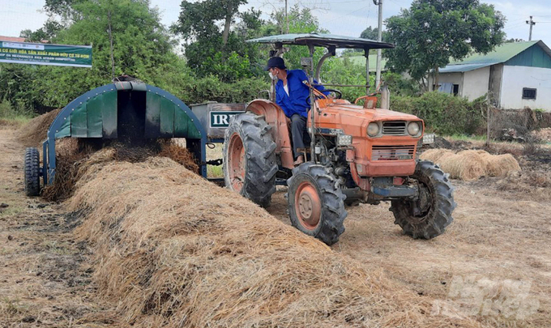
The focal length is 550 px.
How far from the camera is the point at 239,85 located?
826 inches

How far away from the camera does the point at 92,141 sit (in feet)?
30.9

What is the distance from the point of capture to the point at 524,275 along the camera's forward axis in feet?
18.1

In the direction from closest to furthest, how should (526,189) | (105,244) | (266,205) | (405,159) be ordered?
(105,244) → (405,159) → (266,205) → (526,189)

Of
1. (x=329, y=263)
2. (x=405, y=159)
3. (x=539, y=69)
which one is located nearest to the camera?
(x=329, y=263)

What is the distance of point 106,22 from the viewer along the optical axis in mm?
21391

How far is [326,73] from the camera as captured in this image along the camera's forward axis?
27328mm

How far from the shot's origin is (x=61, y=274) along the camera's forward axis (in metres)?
4.93

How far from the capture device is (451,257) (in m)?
6.22

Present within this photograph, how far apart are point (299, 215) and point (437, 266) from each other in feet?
5.70

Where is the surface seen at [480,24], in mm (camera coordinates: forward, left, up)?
(29688, -11121, 7546)

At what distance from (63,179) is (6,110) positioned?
23.0m

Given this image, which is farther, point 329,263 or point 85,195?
point 85,195

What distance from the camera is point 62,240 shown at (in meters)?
6.10

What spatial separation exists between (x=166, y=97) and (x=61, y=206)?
8.23 feet

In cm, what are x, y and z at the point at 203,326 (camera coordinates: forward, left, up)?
(316, 41, -94)

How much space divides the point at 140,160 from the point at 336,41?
3406 millimetres

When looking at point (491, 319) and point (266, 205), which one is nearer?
point (491, 319)

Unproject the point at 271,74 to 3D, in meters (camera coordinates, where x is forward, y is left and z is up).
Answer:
(7.87, 0.05, 1.29)

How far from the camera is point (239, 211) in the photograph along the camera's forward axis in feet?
17.1

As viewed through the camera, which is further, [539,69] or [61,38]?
[539,69]

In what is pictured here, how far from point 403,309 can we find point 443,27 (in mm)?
29303

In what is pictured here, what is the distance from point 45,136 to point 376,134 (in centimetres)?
1447
